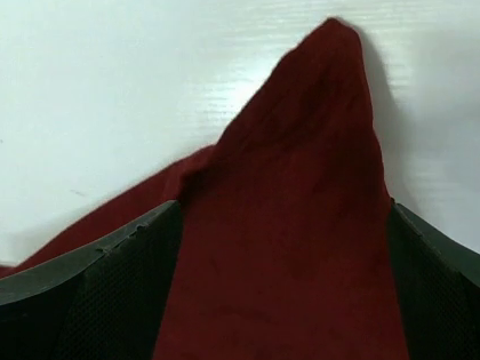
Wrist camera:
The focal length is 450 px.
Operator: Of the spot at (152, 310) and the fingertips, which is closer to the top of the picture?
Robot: the fingertips
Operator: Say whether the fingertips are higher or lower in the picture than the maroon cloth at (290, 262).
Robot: higher
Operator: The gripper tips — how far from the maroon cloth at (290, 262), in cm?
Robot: ~8.4 centimetres
